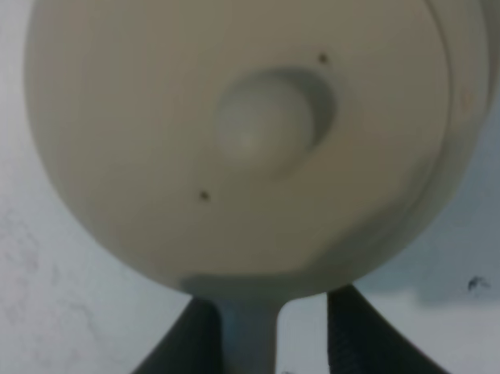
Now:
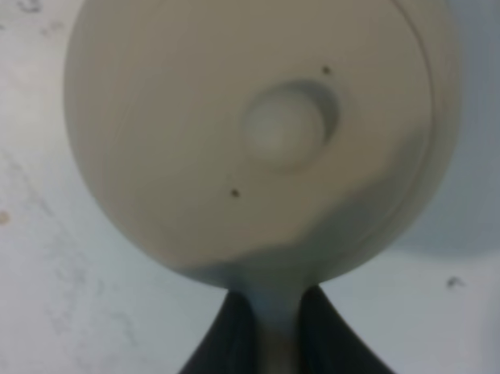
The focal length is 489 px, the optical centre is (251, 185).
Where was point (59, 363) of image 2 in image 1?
[13, 358]
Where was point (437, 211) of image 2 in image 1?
[457, 196]
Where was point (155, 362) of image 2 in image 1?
[121, 361]
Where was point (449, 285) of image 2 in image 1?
[470, 285]
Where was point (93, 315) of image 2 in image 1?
[48, 306]
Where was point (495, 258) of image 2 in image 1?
out of view
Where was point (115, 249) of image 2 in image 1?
[68, 232]
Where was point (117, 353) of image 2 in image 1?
[77, 349]
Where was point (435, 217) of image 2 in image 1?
[455, 203]
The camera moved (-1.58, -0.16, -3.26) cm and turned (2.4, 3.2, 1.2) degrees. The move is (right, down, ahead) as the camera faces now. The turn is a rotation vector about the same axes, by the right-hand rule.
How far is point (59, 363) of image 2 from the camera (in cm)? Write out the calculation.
Match in image 1: (13, 358)
Lens distortion: small
Corrected for the turn = (13, 358) rotated by (-2.4, -3.2, -1.2) degrees = (-22, 392)
Shift in x = -22 - 59 = -81 px
Pixels from centre = -22 - 251 = -273 px
Depth = (focal length * move right - pixels from centre * move ahead) / shift = (489 * (-1.58) - (-273) * (-3.26)) / (-81) = (-772.62 - 889.98) / (-81) = -1662.6 / (-81) = 20.5 cm
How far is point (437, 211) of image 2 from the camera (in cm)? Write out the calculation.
Match in image 1: (457, 196)
Lens distortion: small
Corrected for the turn = (457, 196) rotated by (-2.4, -3.2, -1.2) degrees = (426, 212)
Shift in x = 426 - 437 = -11 px
Pixels from centre = 426 - 251 = 175 px
Depth = (focal length * move right - pixels from centre * move ahead) / shift = (489 * (-1.58) - 175 * (-3.26)) / (-11) = (-772.62 - (-570.5)) / (-11) = -202.12 / (-11) = 18.4 cm
